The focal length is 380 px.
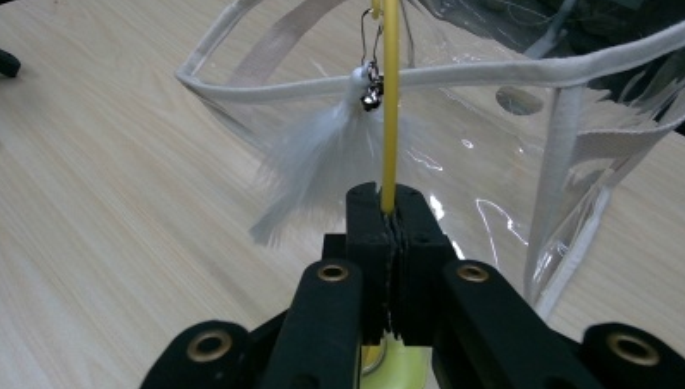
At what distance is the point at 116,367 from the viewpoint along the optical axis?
0.25 m

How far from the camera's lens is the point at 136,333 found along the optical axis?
0.858 feet

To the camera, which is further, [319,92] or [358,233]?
[319,92]

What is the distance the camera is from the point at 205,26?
466mm

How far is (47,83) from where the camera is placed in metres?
0.40

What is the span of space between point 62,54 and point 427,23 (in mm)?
443

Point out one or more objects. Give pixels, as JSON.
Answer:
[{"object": "thin yellow stick", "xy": [388, 97]}, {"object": "white feather", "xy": [317, 157]}]

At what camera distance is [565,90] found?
0.14 meters

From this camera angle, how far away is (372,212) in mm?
96

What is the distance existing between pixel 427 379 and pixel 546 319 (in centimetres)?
10.3

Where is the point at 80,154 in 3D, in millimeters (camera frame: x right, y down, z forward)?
(-243, -38, 347)

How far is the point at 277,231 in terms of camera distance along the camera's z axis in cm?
31.0

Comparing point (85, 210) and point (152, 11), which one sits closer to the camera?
point (85, 210)

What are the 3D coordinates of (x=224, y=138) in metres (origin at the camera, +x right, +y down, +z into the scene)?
(-0.114, -0.054, 0.364)

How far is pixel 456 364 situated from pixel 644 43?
0.15 m

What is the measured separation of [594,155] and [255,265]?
0.23 metres

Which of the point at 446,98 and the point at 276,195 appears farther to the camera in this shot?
the point at 446,98

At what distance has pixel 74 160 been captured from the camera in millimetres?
342
